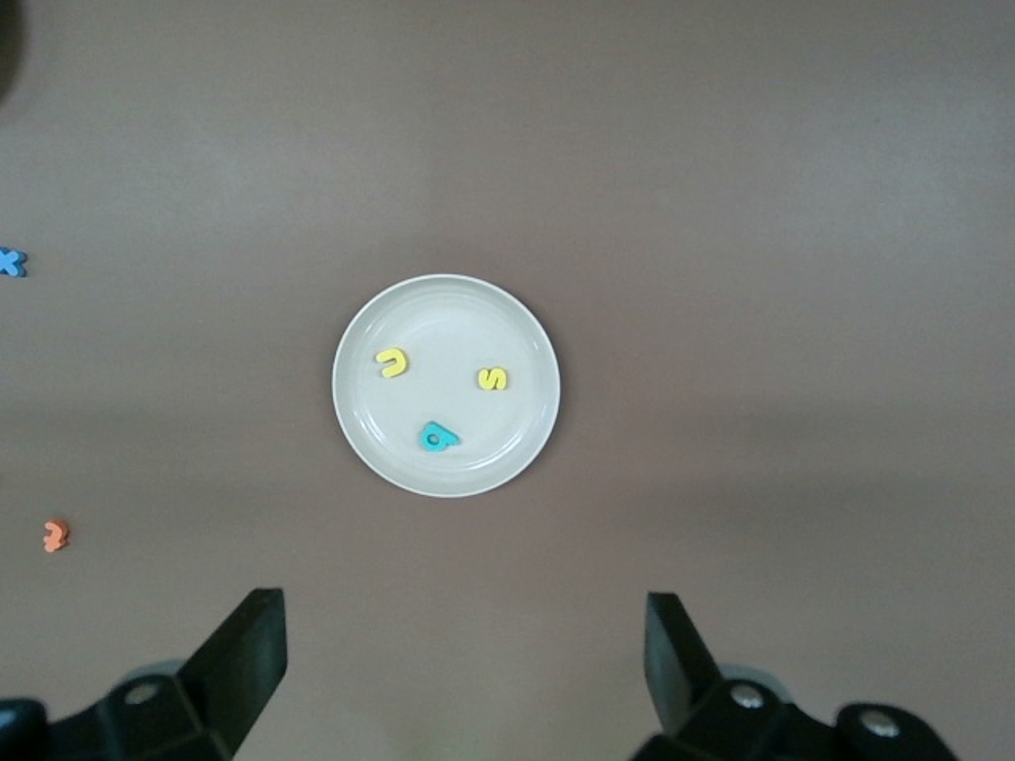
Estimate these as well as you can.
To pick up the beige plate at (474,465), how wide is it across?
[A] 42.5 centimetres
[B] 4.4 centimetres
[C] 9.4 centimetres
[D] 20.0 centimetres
[D] 20.0 centimetres

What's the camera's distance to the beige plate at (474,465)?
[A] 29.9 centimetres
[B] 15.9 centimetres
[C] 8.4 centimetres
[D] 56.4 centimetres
[D] 56.4 centimetres

